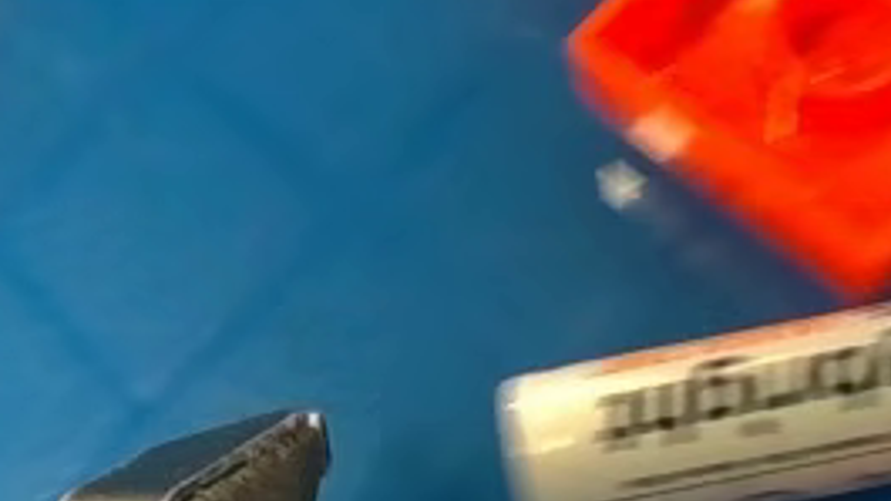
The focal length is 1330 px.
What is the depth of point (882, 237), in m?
0.11
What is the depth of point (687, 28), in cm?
11.5
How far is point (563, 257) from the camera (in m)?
0.12
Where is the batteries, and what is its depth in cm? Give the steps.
Pixel: (838, 405)
Endpoints: (820, 318), (854, 489)
Size in pixels = sqrt((854 - 820)^2 + (489 - 318)^2) = 174 px
Actual size: about 1.4 cm
Distance = focal length * actual size / size in pixels = 1330 * 1.4 / 174 = 10.7 cm
